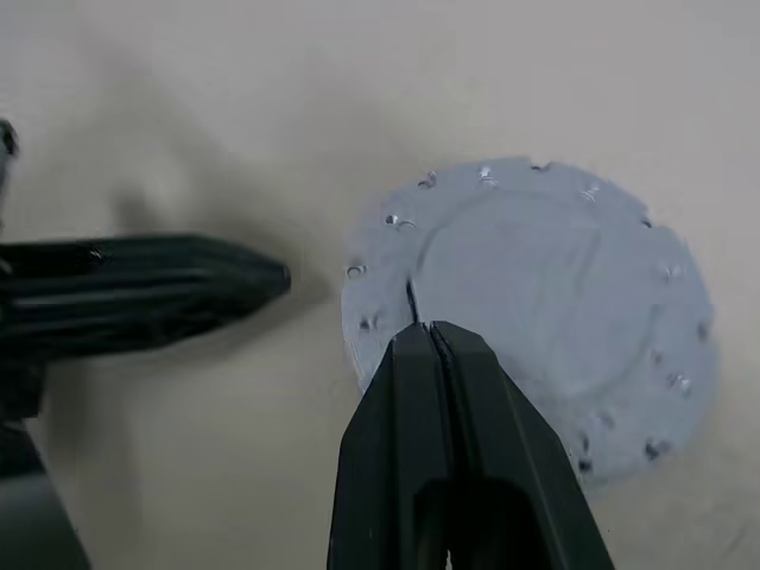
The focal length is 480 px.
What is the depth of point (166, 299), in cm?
12.9
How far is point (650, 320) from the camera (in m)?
0.11
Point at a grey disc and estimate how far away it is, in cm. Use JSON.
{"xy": [544, 260], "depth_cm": 11.7}
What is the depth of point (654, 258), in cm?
11.8
